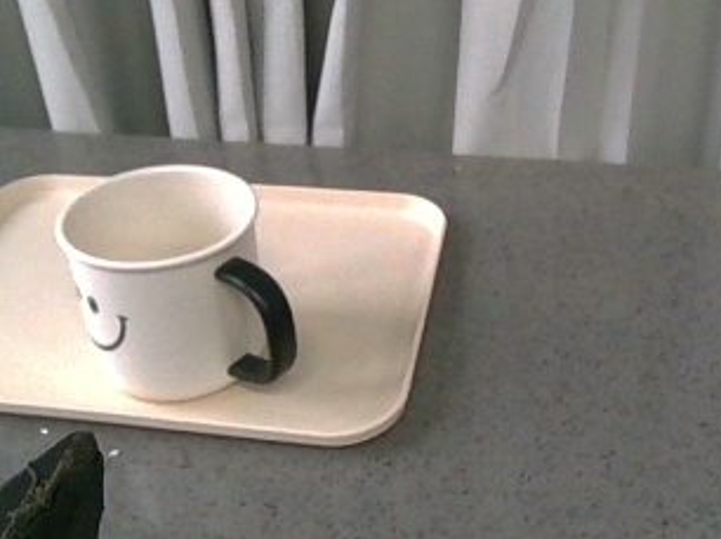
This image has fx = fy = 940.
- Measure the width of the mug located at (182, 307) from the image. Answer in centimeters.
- Somewhere near 8.1 centimeters.
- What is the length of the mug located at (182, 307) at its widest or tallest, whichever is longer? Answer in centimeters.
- close to 12.1 centimeters
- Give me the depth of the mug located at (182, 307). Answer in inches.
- 16.4 inches, roughly.
